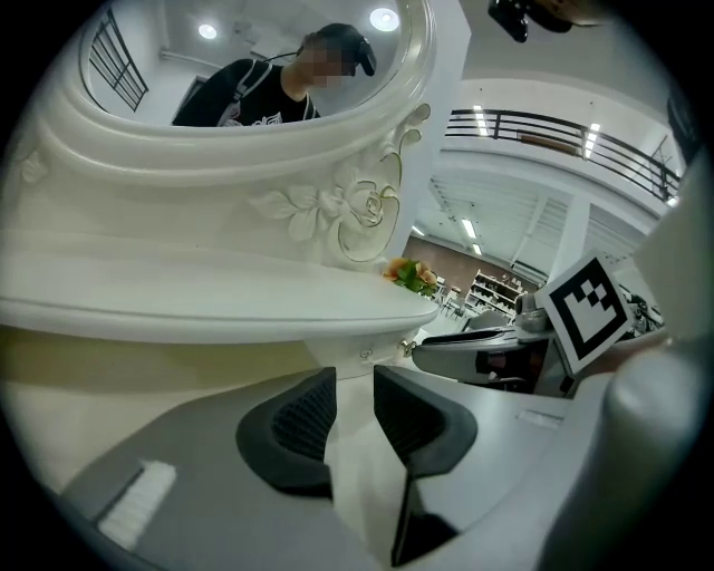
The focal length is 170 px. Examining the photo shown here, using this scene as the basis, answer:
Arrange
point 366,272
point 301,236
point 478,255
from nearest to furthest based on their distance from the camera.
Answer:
point 301,236 < point 366,272 < point 478,255

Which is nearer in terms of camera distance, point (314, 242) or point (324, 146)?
point (324, 146)

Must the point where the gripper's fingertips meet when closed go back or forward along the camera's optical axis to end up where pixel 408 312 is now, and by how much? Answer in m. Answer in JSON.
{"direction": "forward", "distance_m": 0.049}

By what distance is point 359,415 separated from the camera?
0.436 ft

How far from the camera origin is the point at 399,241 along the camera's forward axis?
1.256 ft

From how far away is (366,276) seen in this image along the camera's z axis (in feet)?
0.861

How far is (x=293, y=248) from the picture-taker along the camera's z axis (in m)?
0.187

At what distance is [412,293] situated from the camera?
0.865ft

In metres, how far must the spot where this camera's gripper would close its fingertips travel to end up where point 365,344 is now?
0.046

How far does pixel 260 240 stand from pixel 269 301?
99 mm

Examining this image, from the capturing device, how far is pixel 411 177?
0.313 meters

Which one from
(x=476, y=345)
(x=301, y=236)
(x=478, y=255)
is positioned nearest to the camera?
(x=476, y=345)

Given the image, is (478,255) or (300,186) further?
(478,255)

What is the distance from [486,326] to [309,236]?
1973mm

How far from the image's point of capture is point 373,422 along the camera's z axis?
129 mm

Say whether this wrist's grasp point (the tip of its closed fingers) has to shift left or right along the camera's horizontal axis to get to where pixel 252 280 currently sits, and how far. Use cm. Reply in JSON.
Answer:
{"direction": "left", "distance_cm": 8.2}

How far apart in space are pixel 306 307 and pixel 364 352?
0.293ft

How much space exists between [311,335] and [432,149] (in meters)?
0.471

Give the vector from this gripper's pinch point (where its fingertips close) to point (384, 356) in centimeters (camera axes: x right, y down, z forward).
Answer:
(2.3, 2.9, 7.2)

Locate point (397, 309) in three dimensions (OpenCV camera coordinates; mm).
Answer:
(39, 24, 157)

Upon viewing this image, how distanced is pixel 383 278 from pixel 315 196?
179mm

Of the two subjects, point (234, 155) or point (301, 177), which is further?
point (301, 177)

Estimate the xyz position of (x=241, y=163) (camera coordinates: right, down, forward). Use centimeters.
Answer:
(-9.6, -10.1, 10.6)

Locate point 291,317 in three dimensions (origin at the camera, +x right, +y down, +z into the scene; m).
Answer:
(-0.035, 0.018, 0.087)

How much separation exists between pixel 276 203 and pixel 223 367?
6.54 inches

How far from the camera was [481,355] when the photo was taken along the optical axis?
0.386ft

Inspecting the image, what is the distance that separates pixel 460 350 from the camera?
13.5 cm
